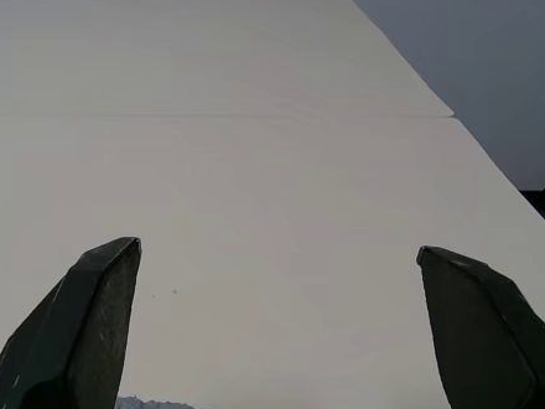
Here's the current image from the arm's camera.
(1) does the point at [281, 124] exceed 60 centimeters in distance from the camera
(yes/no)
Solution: No
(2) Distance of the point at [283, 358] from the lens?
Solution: Around 21.5 centimeters
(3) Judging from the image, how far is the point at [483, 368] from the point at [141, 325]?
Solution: Around 17.4 centimeters
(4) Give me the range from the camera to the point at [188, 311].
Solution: Around 23.8 centimeters
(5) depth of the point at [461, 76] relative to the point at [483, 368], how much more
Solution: Around 92.8 centimeters
